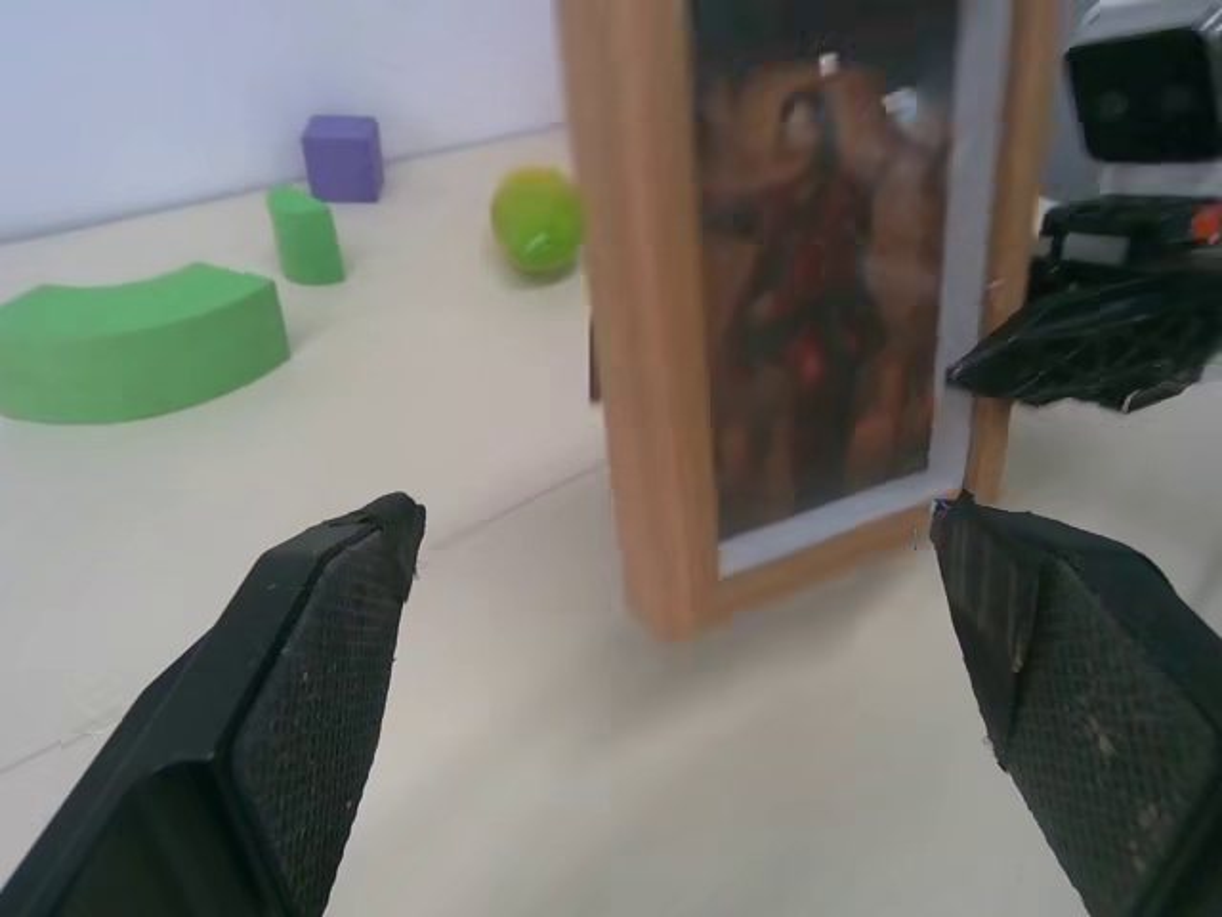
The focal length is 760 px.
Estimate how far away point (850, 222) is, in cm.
18.5
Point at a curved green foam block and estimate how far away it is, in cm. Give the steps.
Position in the image: (308, 243)
Endpoints: (277, 241), (335, 229)
Size in pixels = √((335 − 277)² + (241 − 229)²) = 59 px
Actual size ≈ 3.9 cm
Distance from the camera = focal length × actual size ÷ size in pixels = 760 × 3.9 ÷ 59 = 50.2 cm
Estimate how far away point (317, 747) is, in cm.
7.0
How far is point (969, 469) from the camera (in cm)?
22.9
